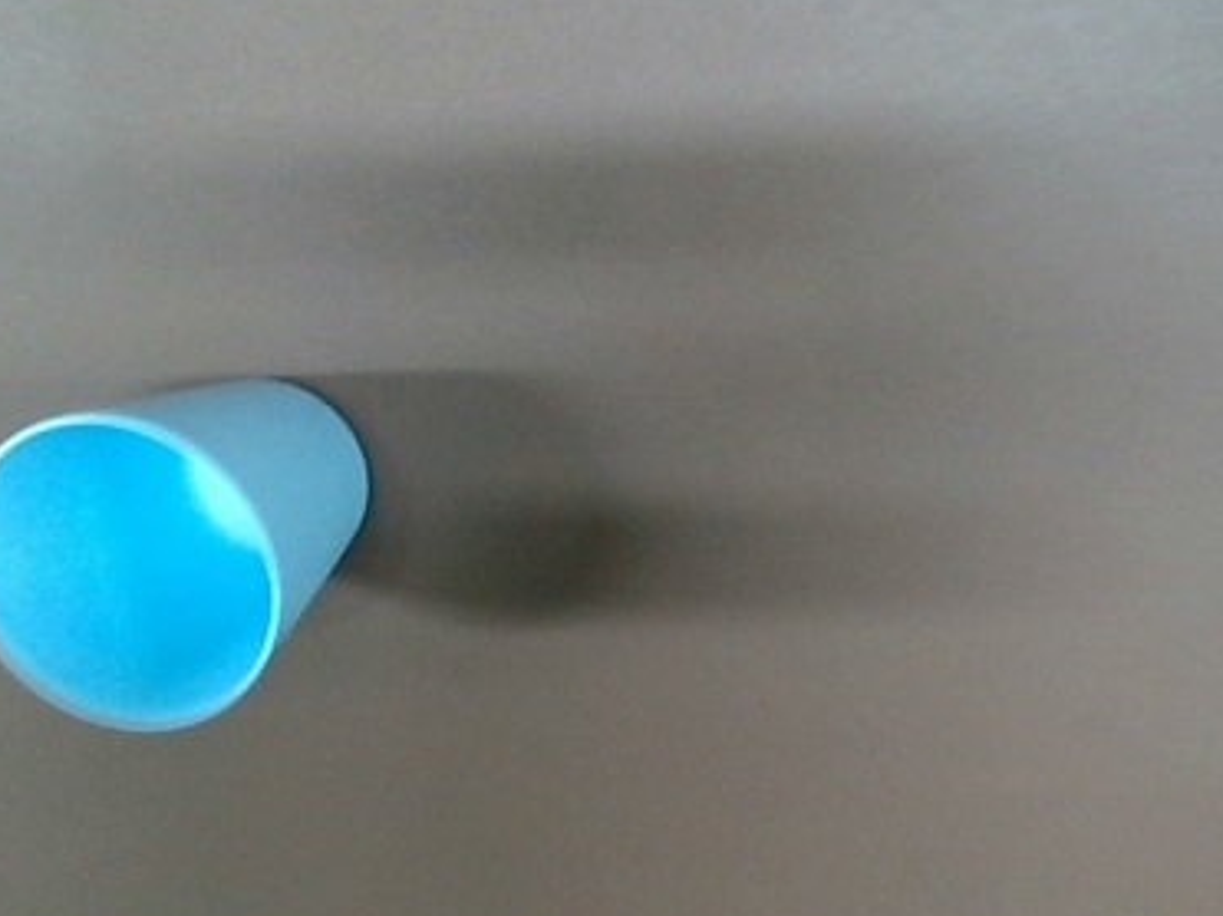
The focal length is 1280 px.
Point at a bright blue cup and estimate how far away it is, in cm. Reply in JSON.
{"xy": [149, 542], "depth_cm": 35.1}
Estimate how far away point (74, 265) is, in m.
0.35
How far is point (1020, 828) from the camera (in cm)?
37.9
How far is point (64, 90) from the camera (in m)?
0.33
